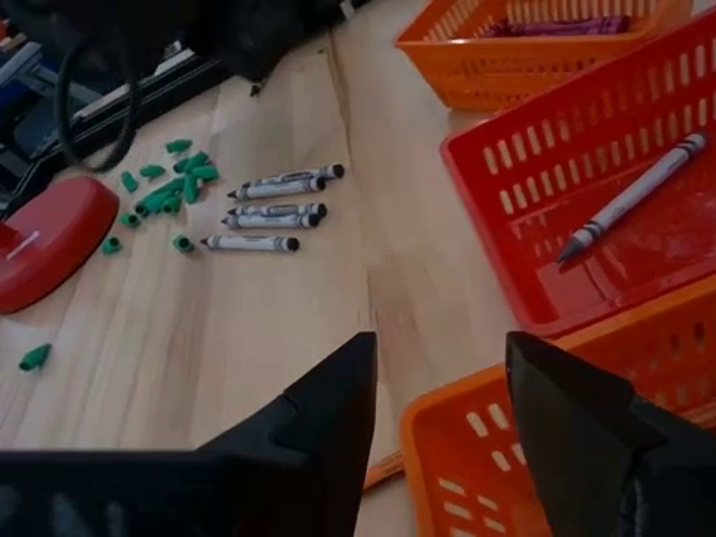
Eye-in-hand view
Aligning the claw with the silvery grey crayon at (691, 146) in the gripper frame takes 11.7 cm to the right and 3.5 cm up.
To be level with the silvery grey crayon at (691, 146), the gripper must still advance 12.7 cm.
